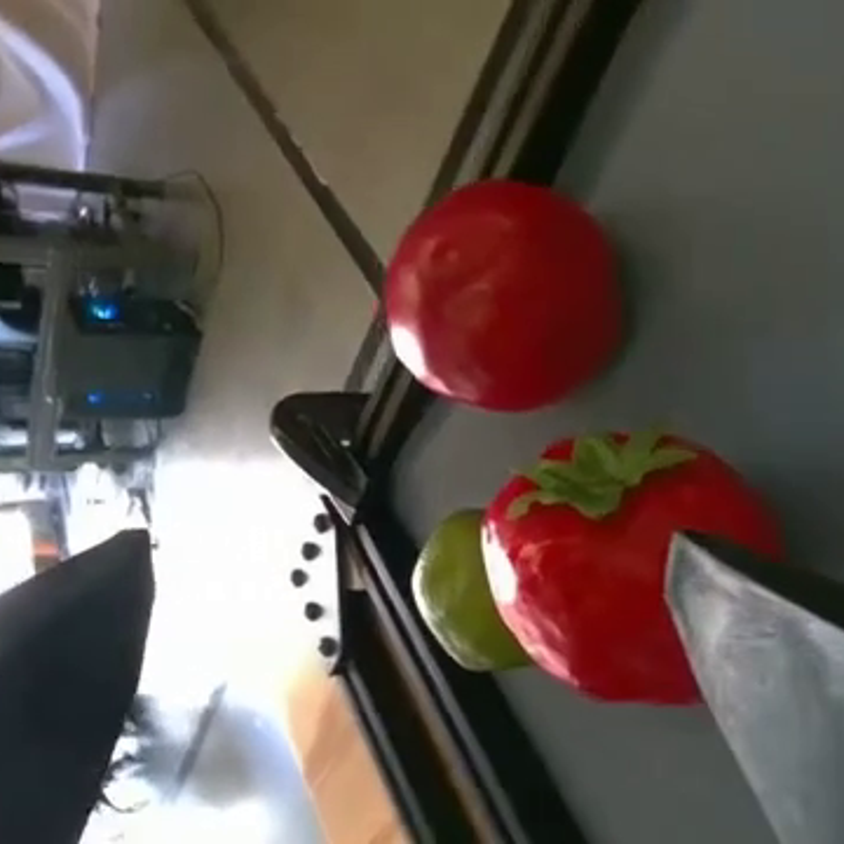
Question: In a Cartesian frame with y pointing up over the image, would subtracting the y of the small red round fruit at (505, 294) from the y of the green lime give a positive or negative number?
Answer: negative

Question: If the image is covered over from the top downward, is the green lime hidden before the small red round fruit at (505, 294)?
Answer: no

